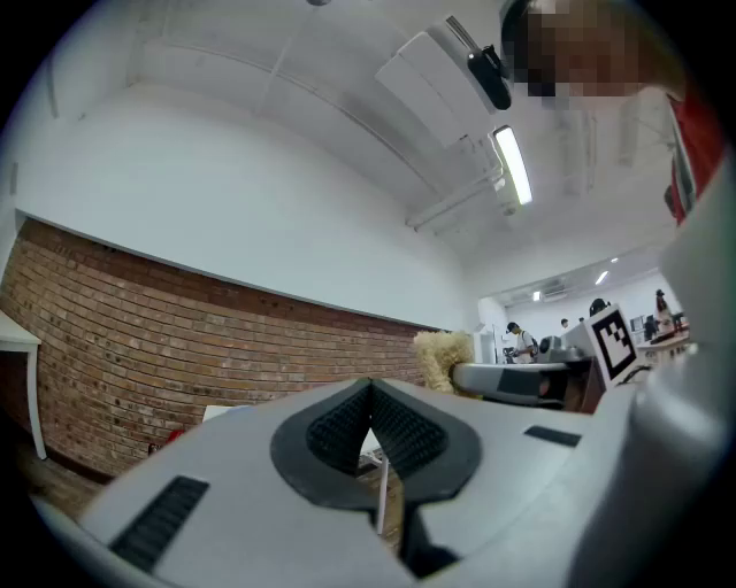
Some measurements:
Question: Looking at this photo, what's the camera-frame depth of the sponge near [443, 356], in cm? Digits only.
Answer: 14

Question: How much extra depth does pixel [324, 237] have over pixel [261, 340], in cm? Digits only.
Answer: 36

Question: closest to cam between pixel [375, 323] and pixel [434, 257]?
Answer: pixel [375, 323]

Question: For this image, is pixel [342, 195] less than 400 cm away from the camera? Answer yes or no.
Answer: yes

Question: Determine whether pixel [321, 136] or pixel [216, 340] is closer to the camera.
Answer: pixel [216, 340]

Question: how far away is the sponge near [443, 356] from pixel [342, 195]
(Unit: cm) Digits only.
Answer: 186

